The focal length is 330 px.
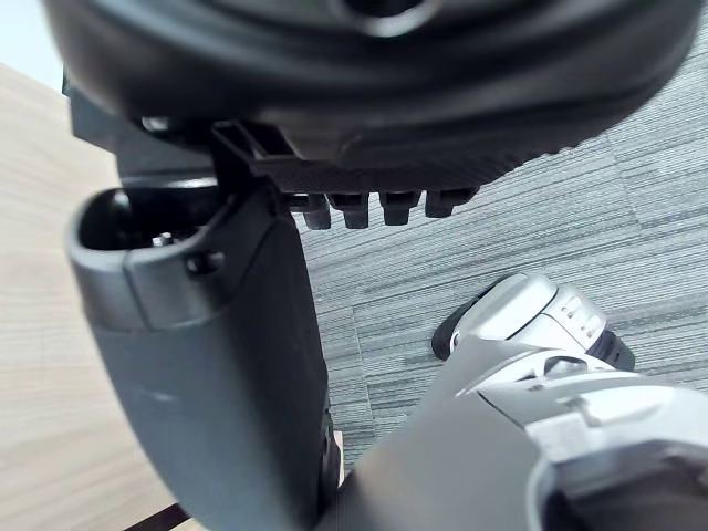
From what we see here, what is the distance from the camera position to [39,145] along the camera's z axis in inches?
13.09

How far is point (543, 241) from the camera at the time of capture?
0.558 meters

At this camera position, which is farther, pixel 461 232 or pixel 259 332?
pixel 461 232

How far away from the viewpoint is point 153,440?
6.1 centimetres

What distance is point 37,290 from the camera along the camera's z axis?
302 millimetres

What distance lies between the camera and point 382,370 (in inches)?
24.77

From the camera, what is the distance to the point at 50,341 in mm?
299

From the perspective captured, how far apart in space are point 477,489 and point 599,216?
0.611 meters

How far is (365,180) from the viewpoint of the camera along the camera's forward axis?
7.4 centimetres

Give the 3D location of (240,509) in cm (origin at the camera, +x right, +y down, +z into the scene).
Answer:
(-2.4, 4.8, 6.8)

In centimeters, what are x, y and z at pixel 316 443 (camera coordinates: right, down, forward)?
(-1.0, 4.0, 7.8)

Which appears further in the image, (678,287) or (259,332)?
(678,287)

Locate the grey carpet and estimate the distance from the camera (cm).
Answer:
(618,199), 52.8 cm

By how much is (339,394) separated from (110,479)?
396mm

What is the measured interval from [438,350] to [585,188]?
35.8 centimetres

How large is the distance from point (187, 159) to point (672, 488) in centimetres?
9.4

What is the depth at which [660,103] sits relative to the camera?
525 millimetres

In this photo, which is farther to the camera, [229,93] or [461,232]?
[461,232]
